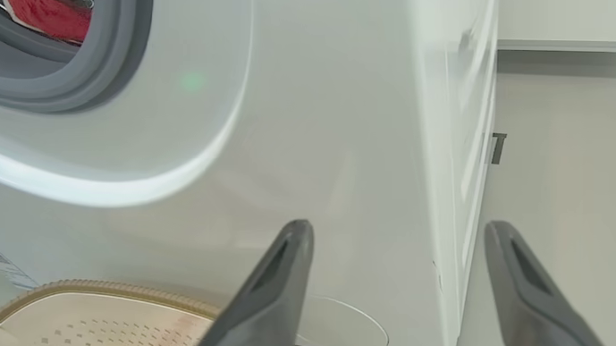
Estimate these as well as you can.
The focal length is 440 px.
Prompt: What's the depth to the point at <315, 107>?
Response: About 9.8 in.

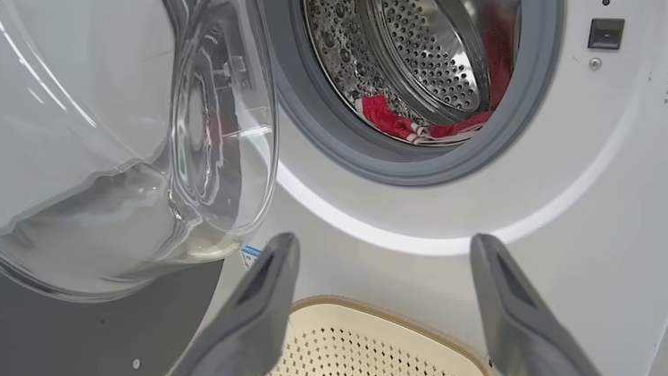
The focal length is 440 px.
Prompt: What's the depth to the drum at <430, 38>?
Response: About 30.2 in.

